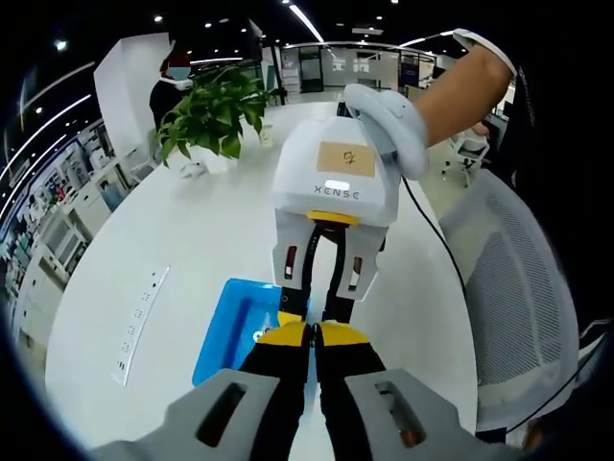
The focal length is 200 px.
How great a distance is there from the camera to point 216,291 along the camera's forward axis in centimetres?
31.3

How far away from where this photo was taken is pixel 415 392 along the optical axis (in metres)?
0.04

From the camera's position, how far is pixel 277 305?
28.9 centimetres

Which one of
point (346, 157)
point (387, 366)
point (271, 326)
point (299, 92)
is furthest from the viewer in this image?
point (299, 92)

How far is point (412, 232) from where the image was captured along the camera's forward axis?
14.67 inches

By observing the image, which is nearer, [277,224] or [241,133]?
[277,224]

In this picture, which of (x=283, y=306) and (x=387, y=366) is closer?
(x=283, y=306)

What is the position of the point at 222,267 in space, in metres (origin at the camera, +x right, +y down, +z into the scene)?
(-0.168, 0.066, 0.350)

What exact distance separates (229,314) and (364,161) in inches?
10.67

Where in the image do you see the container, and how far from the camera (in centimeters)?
[230, 332], 25.3 centimeters

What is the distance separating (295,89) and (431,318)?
6.75m

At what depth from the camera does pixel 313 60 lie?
4.41 meters

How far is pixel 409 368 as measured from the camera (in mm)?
203

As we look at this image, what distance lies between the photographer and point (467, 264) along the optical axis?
0.31m

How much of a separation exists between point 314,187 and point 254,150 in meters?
0.75

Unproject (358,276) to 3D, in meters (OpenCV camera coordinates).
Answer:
(0.036, 0.034, 0.152)

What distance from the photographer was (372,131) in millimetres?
88

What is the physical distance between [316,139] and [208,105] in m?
0.55
